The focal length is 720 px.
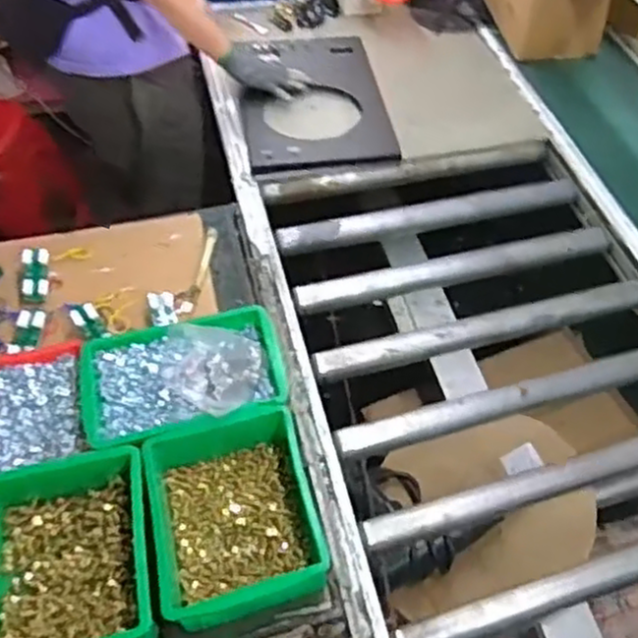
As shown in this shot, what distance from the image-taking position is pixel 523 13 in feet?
5.559

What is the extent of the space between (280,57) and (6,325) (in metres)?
0.913

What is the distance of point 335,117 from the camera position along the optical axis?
157.1 cm

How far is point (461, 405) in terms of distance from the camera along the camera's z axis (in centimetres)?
104.9

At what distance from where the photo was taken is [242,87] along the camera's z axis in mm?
1677

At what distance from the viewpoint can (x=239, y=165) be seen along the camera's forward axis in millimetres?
1485

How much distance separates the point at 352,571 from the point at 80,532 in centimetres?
33.2

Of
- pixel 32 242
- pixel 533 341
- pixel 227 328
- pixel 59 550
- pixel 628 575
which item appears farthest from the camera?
pixel 533 341

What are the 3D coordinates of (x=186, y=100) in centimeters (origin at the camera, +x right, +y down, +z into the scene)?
(-26.5, -46.8, 171.0)

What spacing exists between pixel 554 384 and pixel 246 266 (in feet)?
1.800

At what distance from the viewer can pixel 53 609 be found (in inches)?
34.89

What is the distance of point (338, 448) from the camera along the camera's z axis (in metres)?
1.031

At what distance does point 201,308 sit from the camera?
1208mm

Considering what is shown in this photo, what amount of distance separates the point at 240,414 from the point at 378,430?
0.205 metres

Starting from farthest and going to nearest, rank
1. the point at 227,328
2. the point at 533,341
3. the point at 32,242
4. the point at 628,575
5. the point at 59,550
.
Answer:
1. the point at 533,341
2. the point at 32,242
3. the point at 227,328
4. the point at 59,550
5. the point at 628,575

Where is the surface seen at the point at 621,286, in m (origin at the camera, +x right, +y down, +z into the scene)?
(0.541, -0.059, 1.211)

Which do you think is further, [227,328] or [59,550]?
[227,328]

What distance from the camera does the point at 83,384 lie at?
3.436 feet

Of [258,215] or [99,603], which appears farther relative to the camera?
[258,215]

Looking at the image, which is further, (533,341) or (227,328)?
(533,341)

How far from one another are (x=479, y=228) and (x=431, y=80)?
0.397m

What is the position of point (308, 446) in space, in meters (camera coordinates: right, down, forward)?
(-0.008, 0.180, 1.027)

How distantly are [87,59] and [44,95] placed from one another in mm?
859
